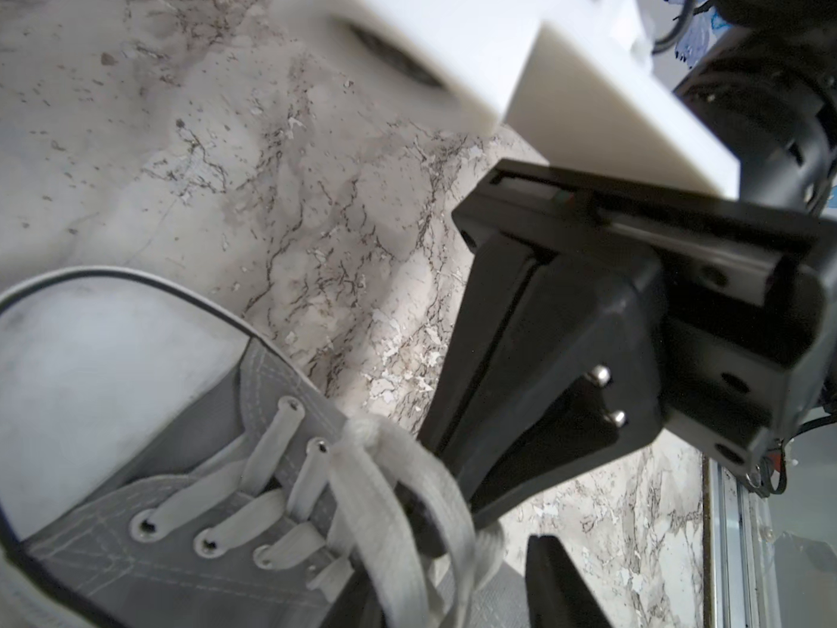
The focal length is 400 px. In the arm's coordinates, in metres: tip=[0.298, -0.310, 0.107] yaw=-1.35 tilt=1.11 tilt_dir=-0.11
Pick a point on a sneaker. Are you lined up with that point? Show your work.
Sneaker: pixel (171, 501)
Where the gripper would land, going straight down: (337, 564)
Offset right in the image: about -0.062 m
Offset up in the image: about 0.013 m
Image right, in the arm's axes = (cos(yaw), sin(yaw)) = (cos(-1.35), sin(-1.35)) = (0.219, -0.976)
Image up, in the arm's axes = (-sin(yaw), cos(yaw)) = (0.976, 0.219)
Move = offset right * image right + offset up * image up = -0.062 * (0.219, -0.976) + 0.013 * (0.976, 0.219) = (-0.001, 0.063) m
Target = tip + move = (0.298, -0.310) + (-0.001, 0.063) = (0.297, -0.247) m
Distance to move = sqrt((-0.001)^2 + 0.063^2) = 0.063 m
Lined up (within 0.02 m)? 0.063 >= 0.02, so no
